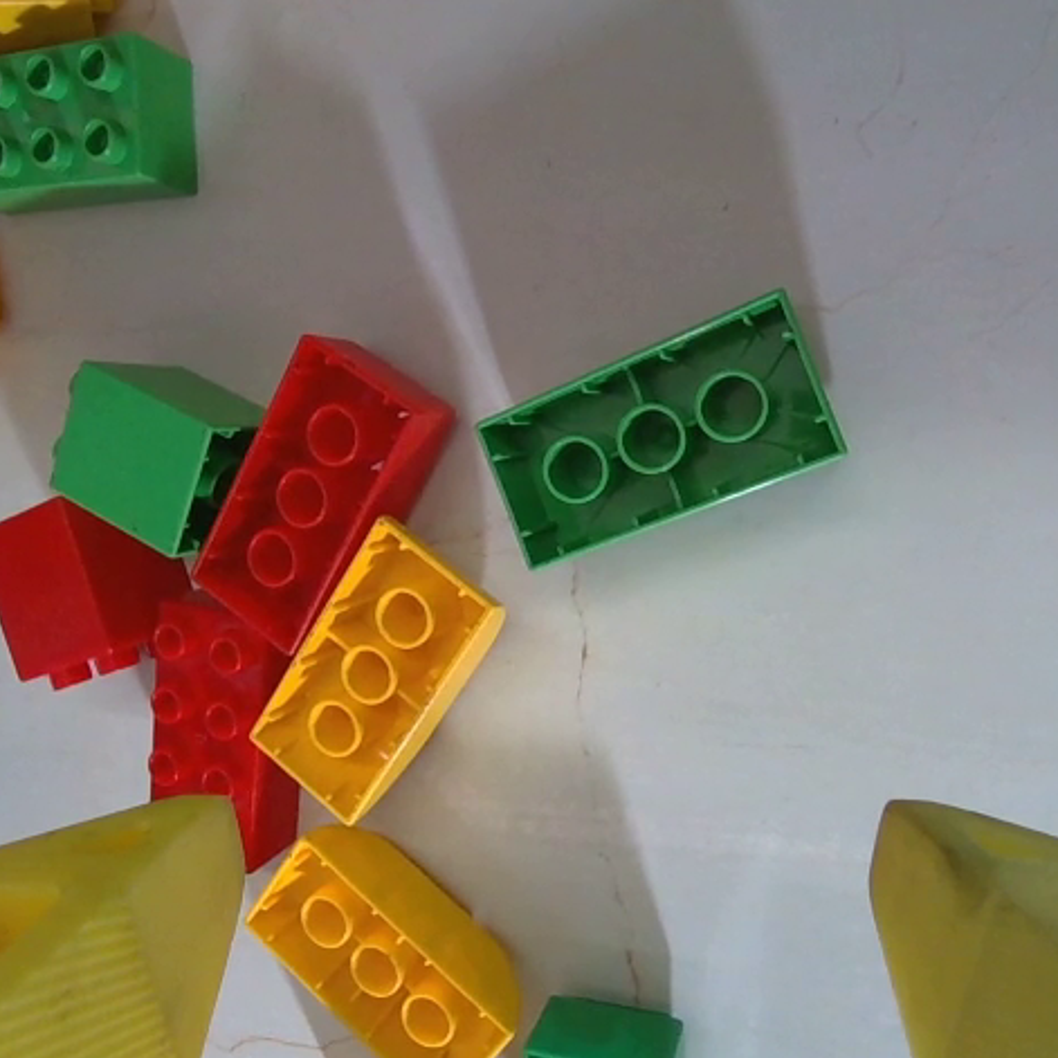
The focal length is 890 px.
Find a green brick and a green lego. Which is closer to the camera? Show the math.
Green brick: at (84, 122), depth: about 20.2 cm
Green lego: at (717, 412), depth: about 16.4 cm
Comparison: 16.4 < 20.2
Answer: green lego
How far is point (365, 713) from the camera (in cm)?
19.5
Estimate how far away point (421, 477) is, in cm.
19.9
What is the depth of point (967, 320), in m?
0.17
